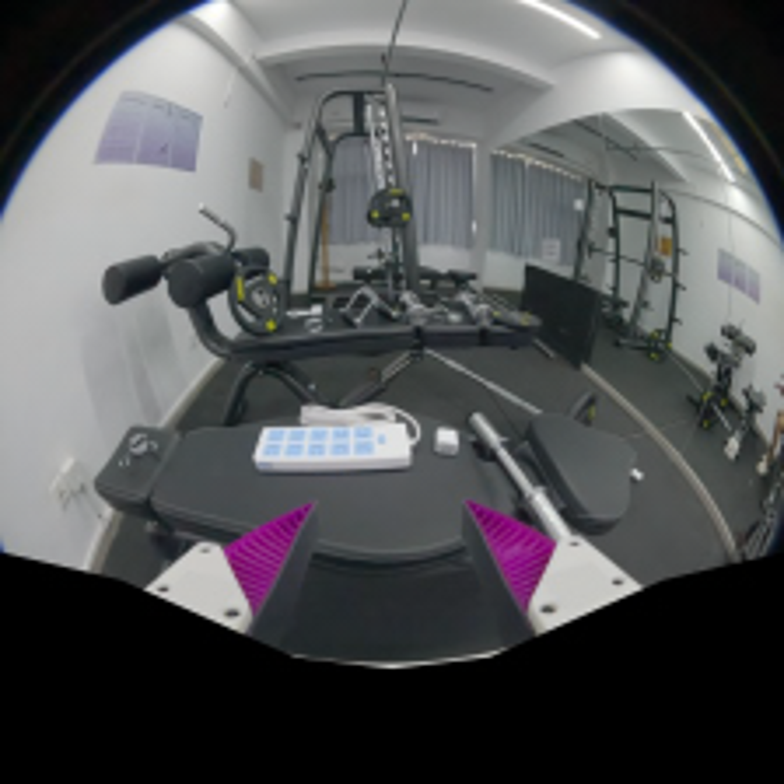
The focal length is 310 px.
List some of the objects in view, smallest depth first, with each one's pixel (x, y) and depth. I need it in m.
- white power strip: [365, 446], 0.568 m
- white power adapter: [446, 442], 0.595 m
- grey curtain: [439, 173], 3.704 m
- grey curtain: [533, 204], 3.962 m

